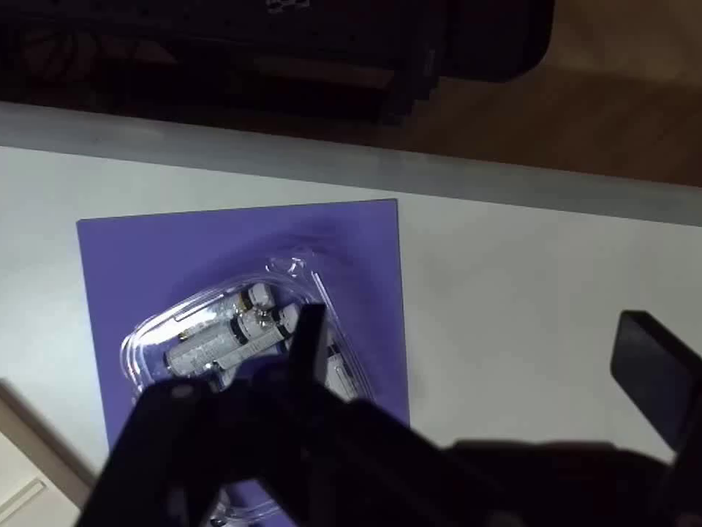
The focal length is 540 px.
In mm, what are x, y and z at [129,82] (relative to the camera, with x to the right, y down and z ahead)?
(-466, -382, 1157)

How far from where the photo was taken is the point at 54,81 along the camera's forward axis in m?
1.152

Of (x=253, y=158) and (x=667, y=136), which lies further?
(x=667, y=136)

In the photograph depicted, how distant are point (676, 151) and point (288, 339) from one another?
1250mm

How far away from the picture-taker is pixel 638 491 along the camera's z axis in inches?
3.29

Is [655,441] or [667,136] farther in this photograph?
[667,136]

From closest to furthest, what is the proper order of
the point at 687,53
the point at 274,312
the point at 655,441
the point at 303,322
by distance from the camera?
the point at 303,322 < the point at 274,312 < the point at 655,441 < the point at 687,53

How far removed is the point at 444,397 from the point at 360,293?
0.123 m

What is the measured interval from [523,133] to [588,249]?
88.0 centimetres

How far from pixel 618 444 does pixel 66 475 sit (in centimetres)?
48.9

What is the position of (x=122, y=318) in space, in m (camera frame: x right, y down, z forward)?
(-0.189, 0.045, 0.453)

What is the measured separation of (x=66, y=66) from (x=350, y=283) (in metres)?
1.004

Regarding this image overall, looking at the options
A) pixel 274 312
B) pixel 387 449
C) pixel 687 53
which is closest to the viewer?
pixel 387 449

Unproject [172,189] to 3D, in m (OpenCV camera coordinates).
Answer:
(-0.144, -0.060, 0.441)

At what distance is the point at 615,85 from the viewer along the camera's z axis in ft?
4.133

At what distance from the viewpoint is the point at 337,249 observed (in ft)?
1.488

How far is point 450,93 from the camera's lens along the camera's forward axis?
1.246 m

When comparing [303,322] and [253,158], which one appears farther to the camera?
[253,158]

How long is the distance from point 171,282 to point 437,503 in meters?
0.412

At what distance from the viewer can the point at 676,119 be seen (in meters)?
1.278

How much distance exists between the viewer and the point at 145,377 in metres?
0.456

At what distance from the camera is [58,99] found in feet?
3.802

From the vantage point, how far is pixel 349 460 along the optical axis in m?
0.086
